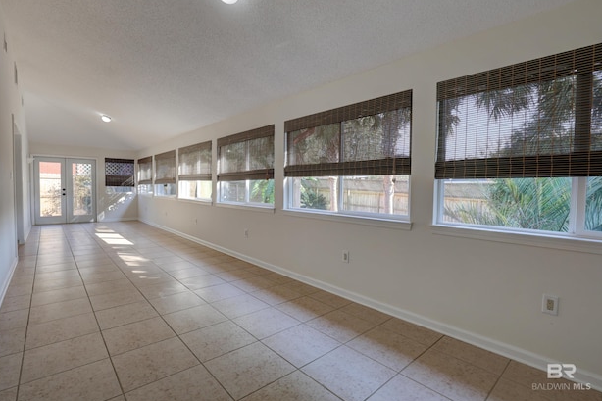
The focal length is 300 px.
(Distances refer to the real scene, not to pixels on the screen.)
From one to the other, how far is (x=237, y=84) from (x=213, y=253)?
9.38 feet

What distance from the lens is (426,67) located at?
8.32 feet

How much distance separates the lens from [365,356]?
215cm

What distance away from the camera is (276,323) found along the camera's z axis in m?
2.63

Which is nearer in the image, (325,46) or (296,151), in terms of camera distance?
(325,46)

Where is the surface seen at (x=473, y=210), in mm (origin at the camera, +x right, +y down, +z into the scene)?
(1399, 79, 2428)

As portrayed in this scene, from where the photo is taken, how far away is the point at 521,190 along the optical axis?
7.21 feet

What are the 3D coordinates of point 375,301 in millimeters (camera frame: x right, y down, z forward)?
(731, 997, 2951)

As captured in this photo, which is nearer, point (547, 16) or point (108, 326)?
point (547, 16)

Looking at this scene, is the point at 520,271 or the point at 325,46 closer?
the point at 520,271

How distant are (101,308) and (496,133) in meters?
3.76

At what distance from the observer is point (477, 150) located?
2.28m

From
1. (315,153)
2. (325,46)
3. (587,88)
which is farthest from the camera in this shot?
(315,153)

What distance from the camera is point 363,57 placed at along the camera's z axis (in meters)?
2.78

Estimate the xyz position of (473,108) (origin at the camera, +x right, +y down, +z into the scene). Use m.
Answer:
(1.33, -0.71, 2.31)

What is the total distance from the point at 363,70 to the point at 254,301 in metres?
2.60

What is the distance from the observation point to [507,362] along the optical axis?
6.86ft

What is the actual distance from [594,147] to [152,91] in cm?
514

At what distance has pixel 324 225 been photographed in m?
3.45

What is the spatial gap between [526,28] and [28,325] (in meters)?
4.47

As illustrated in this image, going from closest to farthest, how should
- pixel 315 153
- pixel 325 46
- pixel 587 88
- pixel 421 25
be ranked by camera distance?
pixel 587 88
pixel 421 25
pixel 325 46
pixel 315 153

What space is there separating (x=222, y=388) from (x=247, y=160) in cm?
340

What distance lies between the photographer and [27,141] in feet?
24.8
